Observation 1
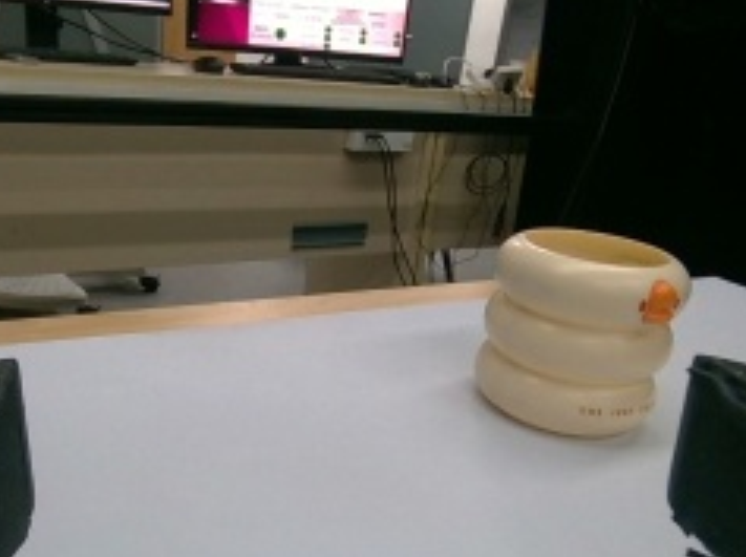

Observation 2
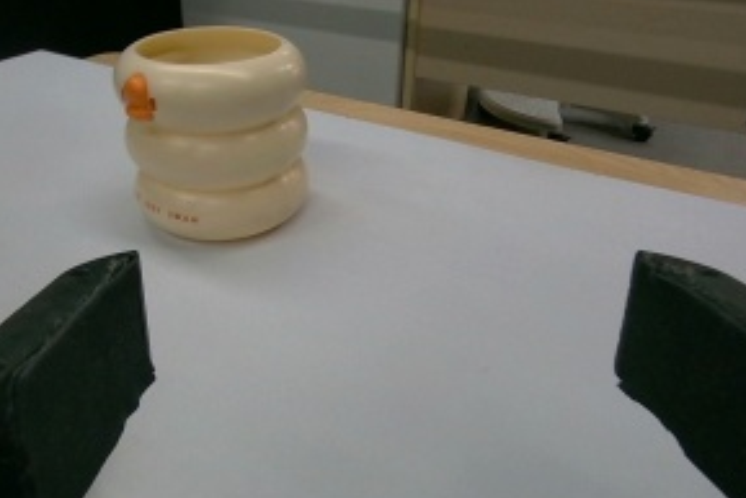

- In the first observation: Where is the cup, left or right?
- right
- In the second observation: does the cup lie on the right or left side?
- left
